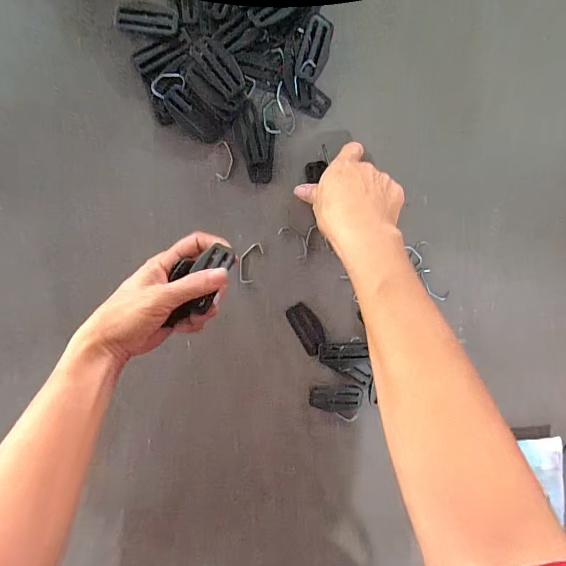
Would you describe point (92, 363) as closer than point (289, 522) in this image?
Yes

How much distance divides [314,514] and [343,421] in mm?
119

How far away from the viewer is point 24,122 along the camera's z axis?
0.367 m

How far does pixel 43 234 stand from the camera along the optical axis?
38.3 centimetres

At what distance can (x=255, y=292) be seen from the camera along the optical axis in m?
0.391

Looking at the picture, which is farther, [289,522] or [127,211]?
[289,522]

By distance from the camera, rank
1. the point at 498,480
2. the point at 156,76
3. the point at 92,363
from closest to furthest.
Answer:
1. the point at 498,480
2. the point at 92,363
3. the point at 156,76

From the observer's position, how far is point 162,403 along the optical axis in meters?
0.401

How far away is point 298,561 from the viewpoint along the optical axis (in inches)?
17.21

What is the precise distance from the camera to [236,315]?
1.287 feet

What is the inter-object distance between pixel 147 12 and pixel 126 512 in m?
0.512

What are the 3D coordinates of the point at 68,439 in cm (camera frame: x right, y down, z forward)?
(-14.6, 10.6, 25.5)

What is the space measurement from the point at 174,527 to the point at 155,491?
46mm

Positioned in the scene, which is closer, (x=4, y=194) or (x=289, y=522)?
(x=4, y=194)

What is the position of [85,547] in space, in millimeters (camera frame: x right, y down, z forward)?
(-216, 289, 411)

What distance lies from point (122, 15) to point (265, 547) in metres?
0.575

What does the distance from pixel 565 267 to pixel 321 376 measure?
0.294 m

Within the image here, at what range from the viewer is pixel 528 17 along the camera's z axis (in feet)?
1.203

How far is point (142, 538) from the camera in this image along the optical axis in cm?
41.4

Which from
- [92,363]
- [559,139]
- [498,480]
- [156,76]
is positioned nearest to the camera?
[498,480]

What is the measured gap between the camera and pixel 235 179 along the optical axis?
379 millimetres

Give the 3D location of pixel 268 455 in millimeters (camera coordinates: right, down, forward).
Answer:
(-15, 188, 411)

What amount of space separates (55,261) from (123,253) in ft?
0.247
